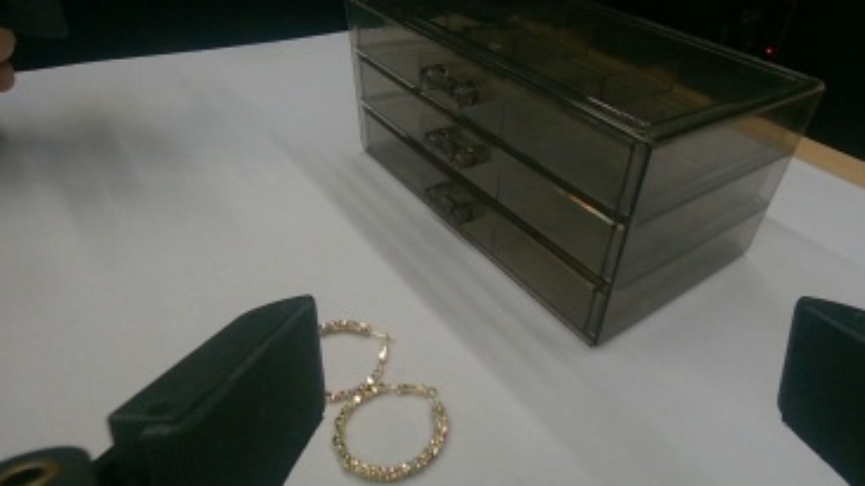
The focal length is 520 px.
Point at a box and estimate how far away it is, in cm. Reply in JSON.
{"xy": [588, 136], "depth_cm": 19.6}
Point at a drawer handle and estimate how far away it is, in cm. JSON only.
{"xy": [437, 79], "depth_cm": 25.3}
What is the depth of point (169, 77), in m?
0.453
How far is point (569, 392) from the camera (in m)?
0.223
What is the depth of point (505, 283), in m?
0.275
